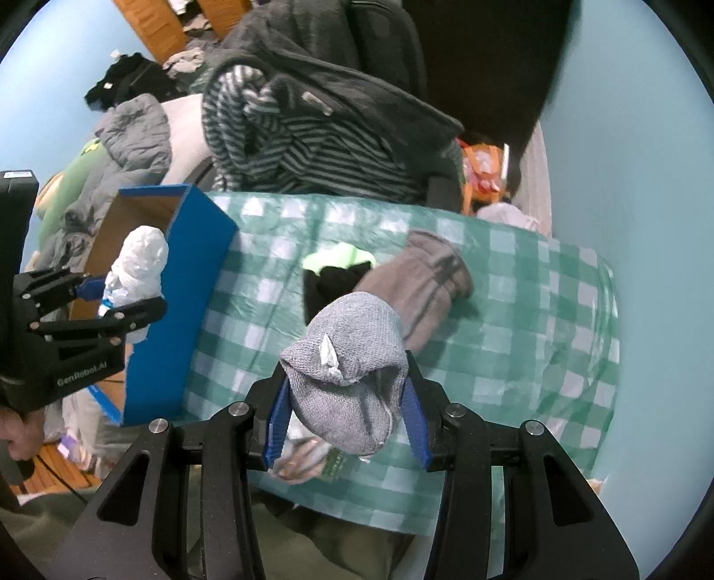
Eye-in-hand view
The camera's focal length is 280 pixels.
the camera and point (237, 294) less than 230 millimeters apart?
Options: Yes | No
-> No
How far is point (246, 111) from me, looking through this camera?
Options: 1692 millimeters | 390 millimeters | 812 millimeters
-> 390 millimeters
how far away is point (393, 177) from point (401, 221)
Options: 124 millimeters | 399 millimeters | 222 millimeters
-> 222 millimeters
What is the depth value of point (508, 411)?
Options: 363 millimeters | 243 millimeters
-> 243 millimeters
Which one is less deep in the scene, point (393, 177) or point (288, 447)?
Options: point (393, 177) | point (288, 447)
-> point (288, 447)
depth check: point (401, 221) beyond point (189, 120)?
Options: Yes | No
-> No
